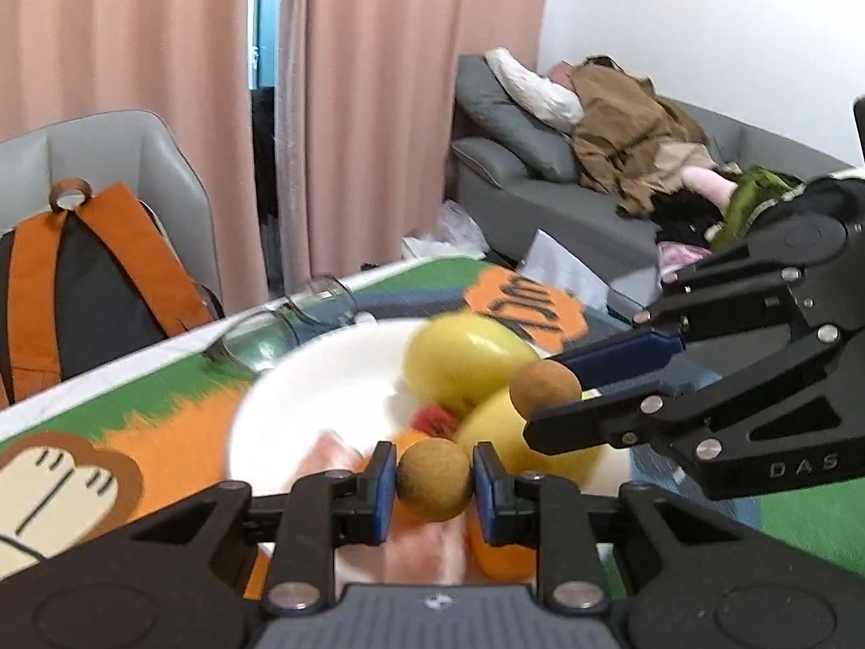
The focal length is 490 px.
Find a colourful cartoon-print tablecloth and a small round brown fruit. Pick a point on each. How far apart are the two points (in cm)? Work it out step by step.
Colourful cartoon-print tablecloth: pixel (51, 490), depth ≈ 21.2 cm
Small round brown fruit: pixel (434, 479), depth ≈ 14.0 cm
Gap in the image plane ≈ 23.6 cm
Depth gap = 21.2 - 14.0 = 7.2 cm
Distance = sqrt(gap in the image plane^2 + depth gap^2) = sqrt(23.6^2 + 7.2^2) = 24.7 cm
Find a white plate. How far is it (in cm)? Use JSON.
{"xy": [305, 386], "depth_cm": 27.3}
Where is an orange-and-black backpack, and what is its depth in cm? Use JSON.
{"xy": [71, 295], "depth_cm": 44.6}
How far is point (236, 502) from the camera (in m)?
0.088
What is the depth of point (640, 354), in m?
0.171
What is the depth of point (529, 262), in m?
1.723
